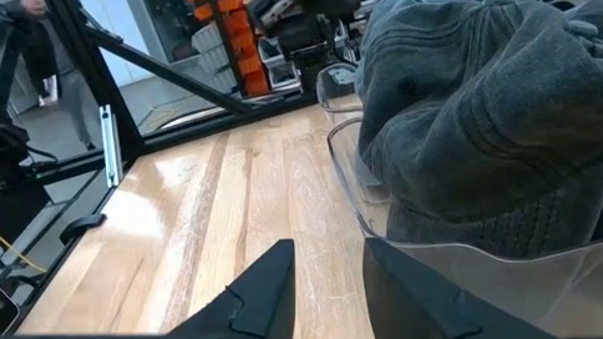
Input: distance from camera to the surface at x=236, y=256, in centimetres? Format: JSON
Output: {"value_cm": 39}
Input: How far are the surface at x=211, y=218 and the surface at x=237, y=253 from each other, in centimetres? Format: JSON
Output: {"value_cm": 9}
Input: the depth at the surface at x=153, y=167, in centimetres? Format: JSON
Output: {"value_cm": 68}
